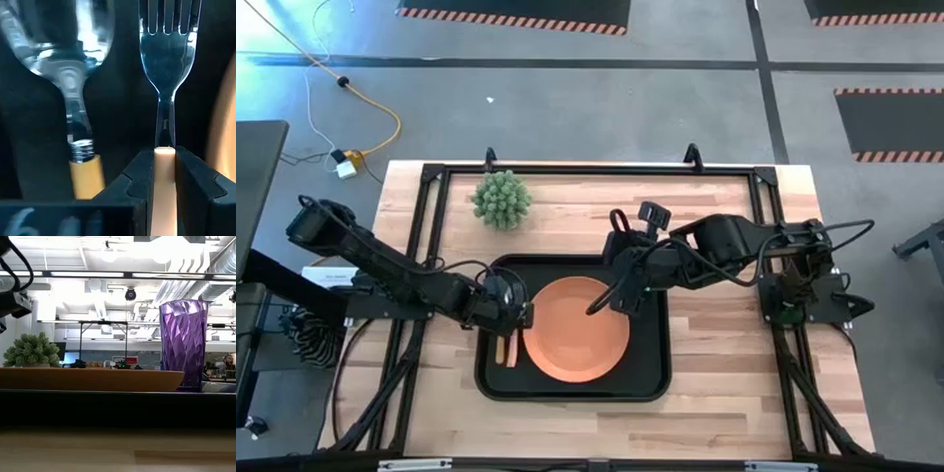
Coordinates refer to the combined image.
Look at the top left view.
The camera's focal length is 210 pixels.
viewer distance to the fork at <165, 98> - 3.9 in
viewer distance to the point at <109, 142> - 4.6 in
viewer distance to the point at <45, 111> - 4.1 in
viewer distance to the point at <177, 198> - 3.7 in
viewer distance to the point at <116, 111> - 4.4 in
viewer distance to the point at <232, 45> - 4.7 in
